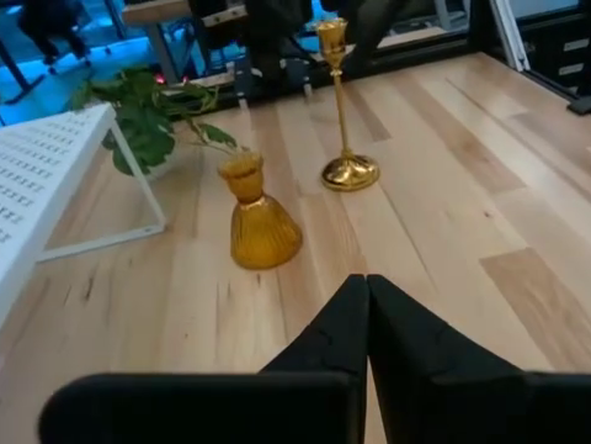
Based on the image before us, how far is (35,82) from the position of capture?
4022 mm

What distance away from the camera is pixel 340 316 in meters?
0.078

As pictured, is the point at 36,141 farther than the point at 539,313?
Yes

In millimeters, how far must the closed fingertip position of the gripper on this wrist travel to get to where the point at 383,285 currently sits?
13

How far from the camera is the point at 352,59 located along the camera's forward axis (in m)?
0.674

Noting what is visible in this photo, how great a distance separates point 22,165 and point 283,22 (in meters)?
0.321

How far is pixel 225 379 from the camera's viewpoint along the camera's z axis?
3.6 centimetres

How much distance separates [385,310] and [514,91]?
0.580 metres

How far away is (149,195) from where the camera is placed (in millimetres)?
433

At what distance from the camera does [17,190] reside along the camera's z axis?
27.6 cm

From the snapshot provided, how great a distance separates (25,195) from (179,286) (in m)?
0.150

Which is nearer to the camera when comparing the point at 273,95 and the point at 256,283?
the point at 256,283

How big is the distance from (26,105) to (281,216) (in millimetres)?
4179

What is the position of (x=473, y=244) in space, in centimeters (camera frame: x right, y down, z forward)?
(15.7, 2.0, 33.9)

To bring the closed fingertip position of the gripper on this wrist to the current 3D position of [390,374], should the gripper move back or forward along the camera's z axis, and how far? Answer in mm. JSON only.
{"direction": "back", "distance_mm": 31}

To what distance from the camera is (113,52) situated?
4.371 meters

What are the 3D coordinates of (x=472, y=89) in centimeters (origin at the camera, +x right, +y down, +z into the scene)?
(26.4, -19.8, 57.4)

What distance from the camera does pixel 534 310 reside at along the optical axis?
0.909 feet

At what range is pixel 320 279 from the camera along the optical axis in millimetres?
348

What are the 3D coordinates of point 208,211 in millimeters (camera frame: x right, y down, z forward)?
(-98, -12, 465)

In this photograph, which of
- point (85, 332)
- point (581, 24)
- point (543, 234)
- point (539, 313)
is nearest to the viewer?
point (539, 313)

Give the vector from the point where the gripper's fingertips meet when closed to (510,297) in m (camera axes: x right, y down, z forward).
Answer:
(0.144, 0.038, 0.182)

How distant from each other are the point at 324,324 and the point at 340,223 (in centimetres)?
32.8

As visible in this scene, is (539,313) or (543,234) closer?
(539,313)

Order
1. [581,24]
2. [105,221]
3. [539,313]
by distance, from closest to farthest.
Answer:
[539,313]
[105,221]
[581,24]

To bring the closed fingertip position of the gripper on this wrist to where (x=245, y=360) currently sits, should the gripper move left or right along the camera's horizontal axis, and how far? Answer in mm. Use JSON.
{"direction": "left", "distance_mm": 57}

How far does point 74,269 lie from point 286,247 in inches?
9.03
